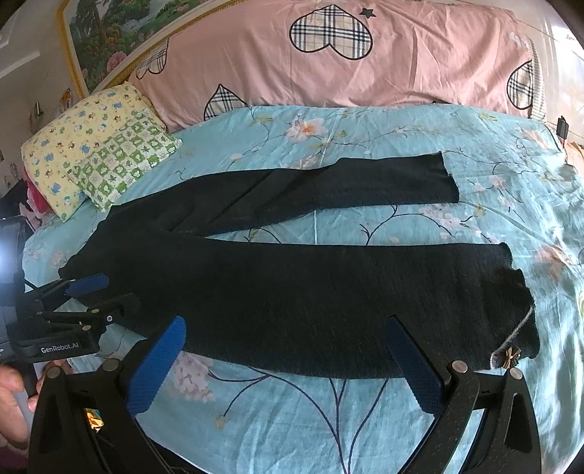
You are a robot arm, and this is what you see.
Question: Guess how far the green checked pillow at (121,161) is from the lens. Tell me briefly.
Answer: Looks like 551 millimeters.

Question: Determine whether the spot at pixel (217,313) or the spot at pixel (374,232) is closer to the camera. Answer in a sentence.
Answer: That would be the spot at pixel (217,313).

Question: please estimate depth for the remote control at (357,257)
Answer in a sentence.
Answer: No remote control in view, so I can't say.

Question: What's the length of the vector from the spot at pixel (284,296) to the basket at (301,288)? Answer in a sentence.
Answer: This photo doesn't show any basket.

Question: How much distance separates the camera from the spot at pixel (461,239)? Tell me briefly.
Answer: Maybe 185 millimeters.

